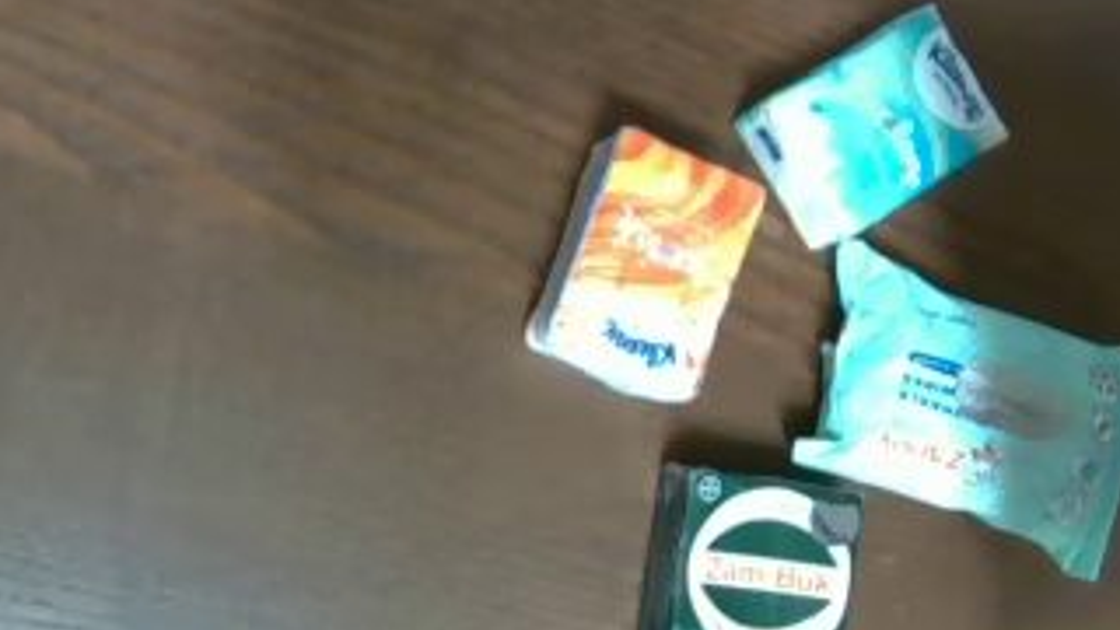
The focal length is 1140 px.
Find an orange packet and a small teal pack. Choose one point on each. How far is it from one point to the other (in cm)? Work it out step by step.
Orange packet: at (645, 267), depth ≈ 35.0 cm
Small teal pack: at (873, 120), depth ≈ 36.8 cm
Difference in the image plane ≈ 9.1 cm
Depth difference = 36.8 − 35.0 = 1.8 cm
Straight-line distance = √(difference in the image plane² + depth difference²) = √(9.1² + 1.8²) = 9.3 cm
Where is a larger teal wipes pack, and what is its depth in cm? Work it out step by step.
Location: (964, 407)
Edge pixels: (932, 507), (1008, 315)
Size in the image = √((1008 − 932)² + (507 − 315)²) = 206 px
Actual size ≈ 6.8 cm
Depth = focal length × actual size / size in the image = 1140 × 6.8 / 206 = 37.6 cm
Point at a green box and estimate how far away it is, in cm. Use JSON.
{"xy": [757, 575], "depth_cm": 35.9}
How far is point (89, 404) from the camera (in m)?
0.340
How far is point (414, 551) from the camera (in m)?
0.361
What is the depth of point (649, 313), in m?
0.352
